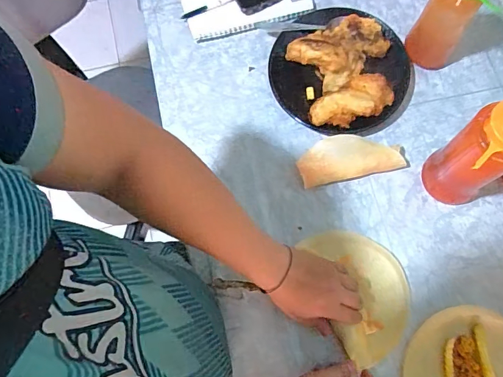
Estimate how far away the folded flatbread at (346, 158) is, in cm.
60.8
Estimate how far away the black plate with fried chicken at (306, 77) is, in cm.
64.0
